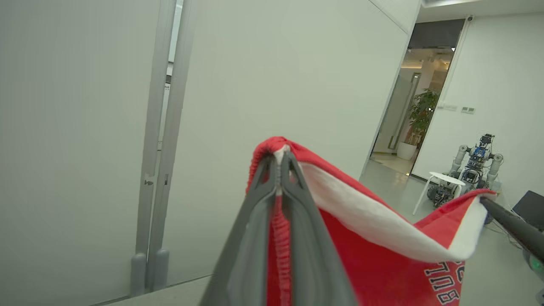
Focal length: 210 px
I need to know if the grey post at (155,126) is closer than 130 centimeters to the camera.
Yes.
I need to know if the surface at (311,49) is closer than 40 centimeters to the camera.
No.
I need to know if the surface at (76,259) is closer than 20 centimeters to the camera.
No.
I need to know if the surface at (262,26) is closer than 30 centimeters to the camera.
No.
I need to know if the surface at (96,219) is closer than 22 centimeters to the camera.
No.
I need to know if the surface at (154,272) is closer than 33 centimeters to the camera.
No.
